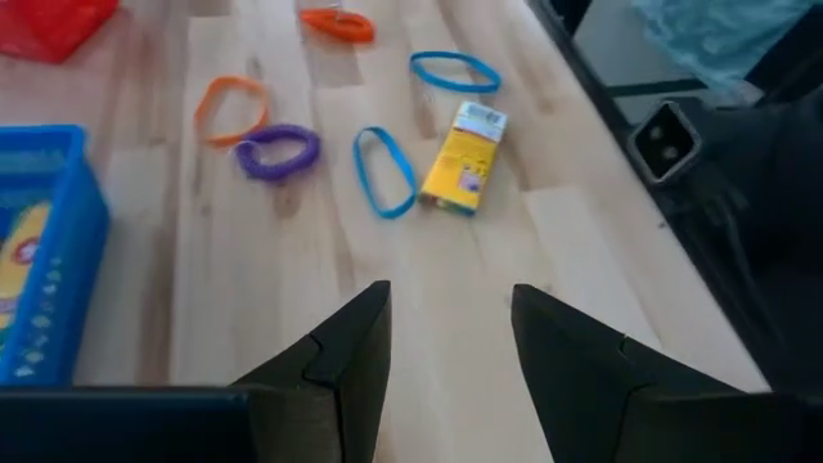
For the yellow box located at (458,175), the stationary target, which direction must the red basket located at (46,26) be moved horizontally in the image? Right
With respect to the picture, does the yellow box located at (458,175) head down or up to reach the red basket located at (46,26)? Up
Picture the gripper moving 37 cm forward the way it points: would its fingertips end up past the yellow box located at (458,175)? Yes
